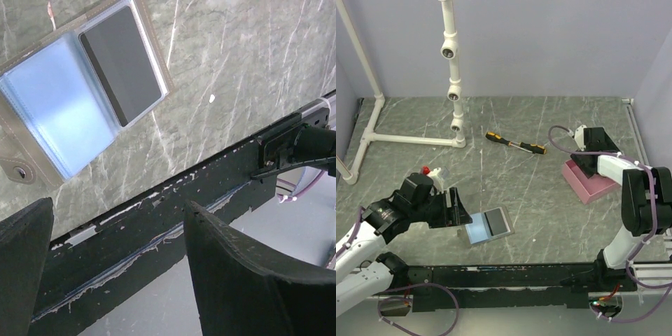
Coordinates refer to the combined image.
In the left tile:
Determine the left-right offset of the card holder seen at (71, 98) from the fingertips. left by 1.6 inches
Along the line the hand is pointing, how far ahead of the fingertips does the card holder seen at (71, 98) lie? approx. 4.4 inches
